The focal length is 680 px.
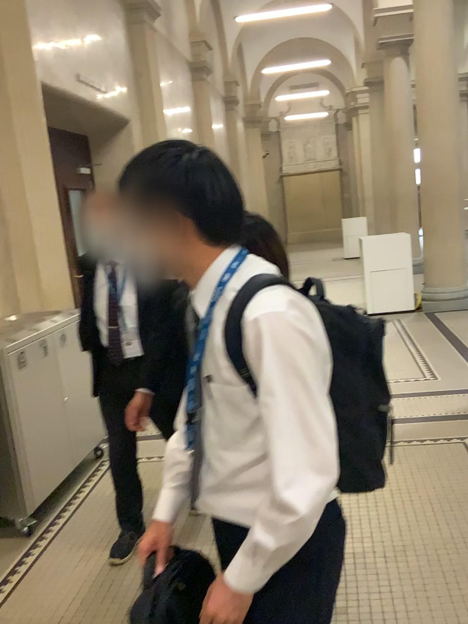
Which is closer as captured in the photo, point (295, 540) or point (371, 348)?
point (295, 540)

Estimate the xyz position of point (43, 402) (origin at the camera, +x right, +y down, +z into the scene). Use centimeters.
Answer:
(-104, 50, 376)

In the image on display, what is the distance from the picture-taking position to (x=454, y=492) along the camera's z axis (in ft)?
11.3

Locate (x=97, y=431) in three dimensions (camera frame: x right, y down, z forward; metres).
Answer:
(-0.87, 0.77, 4.39)

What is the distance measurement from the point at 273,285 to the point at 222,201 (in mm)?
196

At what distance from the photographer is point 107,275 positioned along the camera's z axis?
3159 millimetres

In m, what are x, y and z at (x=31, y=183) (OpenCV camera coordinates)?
(-1.41, -0.90, 4.81)

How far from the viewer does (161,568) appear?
1.52m

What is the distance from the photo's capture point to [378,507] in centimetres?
335

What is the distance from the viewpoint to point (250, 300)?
1.22 m

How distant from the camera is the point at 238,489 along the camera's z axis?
1378 millimetres

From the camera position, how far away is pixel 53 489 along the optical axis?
3948mm

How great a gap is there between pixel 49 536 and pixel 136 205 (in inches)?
103

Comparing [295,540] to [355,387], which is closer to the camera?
[295,540]

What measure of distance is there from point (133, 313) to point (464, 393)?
2.82m

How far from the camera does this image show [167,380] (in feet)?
10.5

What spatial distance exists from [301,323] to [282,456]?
237 millimetres

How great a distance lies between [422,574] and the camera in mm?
2731

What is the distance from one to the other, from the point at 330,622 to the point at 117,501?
1.28 meters

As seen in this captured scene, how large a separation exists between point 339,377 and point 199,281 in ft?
1.12
